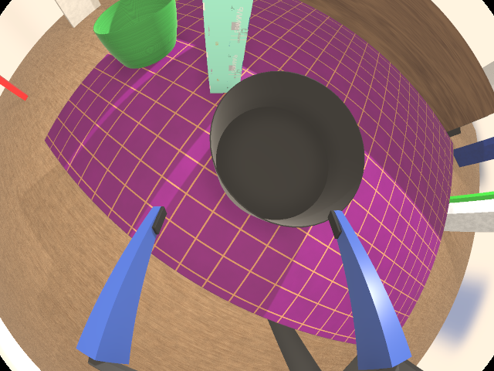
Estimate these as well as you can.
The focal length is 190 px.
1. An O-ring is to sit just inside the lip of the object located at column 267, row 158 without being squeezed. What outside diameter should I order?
19.4 centimeters
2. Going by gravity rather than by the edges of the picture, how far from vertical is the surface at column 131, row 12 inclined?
5°
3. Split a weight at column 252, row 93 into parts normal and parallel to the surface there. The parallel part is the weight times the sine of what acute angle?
89°
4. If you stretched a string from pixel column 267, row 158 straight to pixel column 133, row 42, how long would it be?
31.3 centimeters
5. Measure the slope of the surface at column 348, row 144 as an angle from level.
89°
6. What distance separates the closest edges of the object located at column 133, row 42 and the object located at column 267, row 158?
20.2 centimeters
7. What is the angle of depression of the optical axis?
81°
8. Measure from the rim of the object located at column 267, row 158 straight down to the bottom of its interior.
9.5 centimeters
